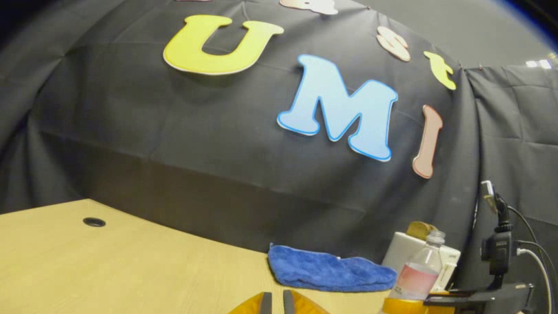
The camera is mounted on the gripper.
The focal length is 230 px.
The distance from the camera to the spot at (x=203, y=194) is forty-eight centimetres.
Measured from the camera, the spot at (x=365, y=74) is fifty-seven centimetres away.
The spot at (x=251, y=148) is at a depth of fifty-one centimetres.
Looking at the spot at (x=216, y=198) and the spot at (x=224, y=294), the camera sits closer to the spot at (x=224, y=294).
The photo places the spot at (x=219, y=301) at a depth of twenty-two centimetres.
